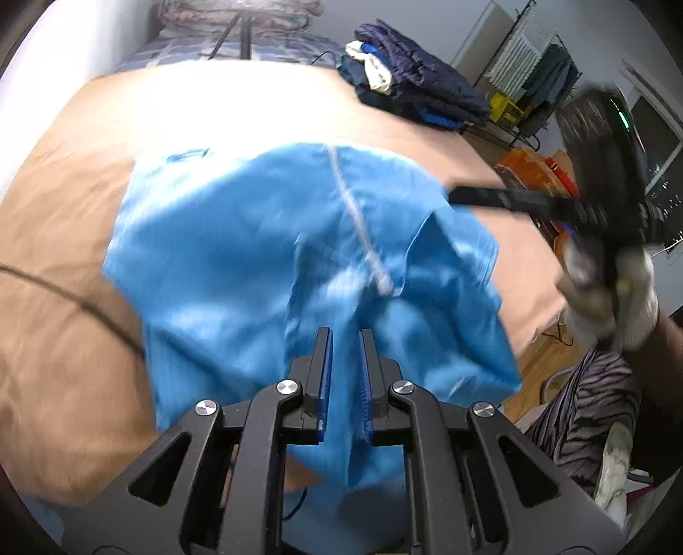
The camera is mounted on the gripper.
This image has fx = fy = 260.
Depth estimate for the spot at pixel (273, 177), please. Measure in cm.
~19.9 centimetres

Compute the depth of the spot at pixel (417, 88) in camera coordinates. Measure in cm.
~41.8 centimetres

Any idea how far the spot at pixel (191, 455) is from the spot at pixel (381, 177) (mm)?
~259 millimetres

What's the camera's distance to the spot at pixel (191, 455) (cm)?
~4.5 centimetres

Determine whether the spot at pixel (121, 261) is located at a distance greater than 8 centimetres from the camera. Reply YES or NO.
YES

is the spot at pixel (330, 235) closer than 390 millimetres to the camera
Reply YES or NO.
YES

